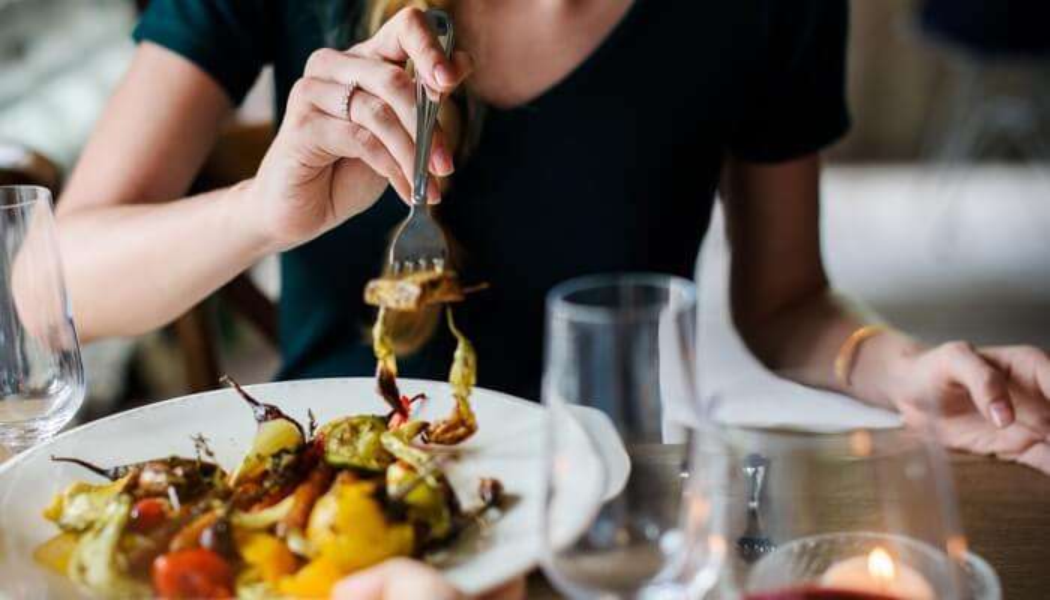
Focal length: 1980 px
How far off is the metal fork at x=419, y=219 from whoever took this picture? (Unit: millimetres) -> The camera is 1215 millimetres from the metal fork at x=419, y=219.
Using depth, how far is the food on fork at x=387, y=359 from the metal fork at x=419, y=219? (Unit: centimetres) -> Straight line: 9.3 centimetres.
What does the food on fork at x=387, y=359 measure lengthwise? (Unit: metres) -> My estimate is 0.104 metres.
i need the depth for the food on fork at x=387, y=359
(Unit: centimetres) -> About 118.2 centimetres from the camera.
